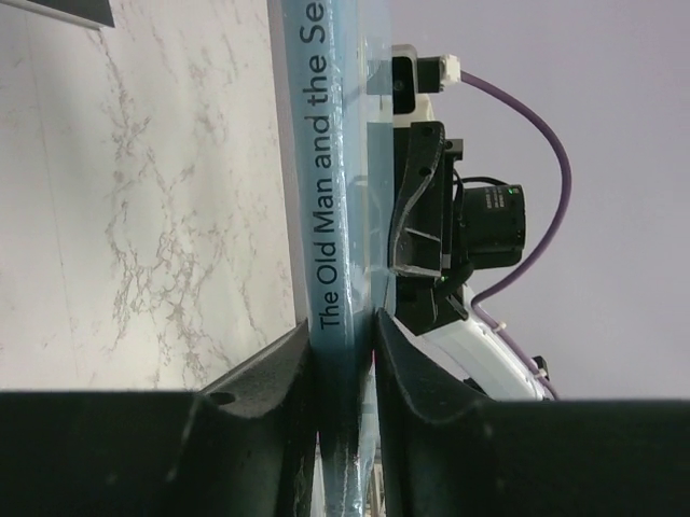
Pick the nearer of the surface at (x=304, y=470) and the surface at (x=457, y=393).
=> The surface at (x=457, y=393).
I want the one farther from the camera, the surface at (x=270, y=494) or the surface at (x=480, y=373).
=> The surface at (x=480, y=373).
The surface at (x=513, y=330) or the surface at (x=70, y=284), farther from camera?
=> The surface at (x=513, y=330).
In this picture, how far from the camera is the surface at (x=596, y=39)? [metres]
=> 0.733 meters.
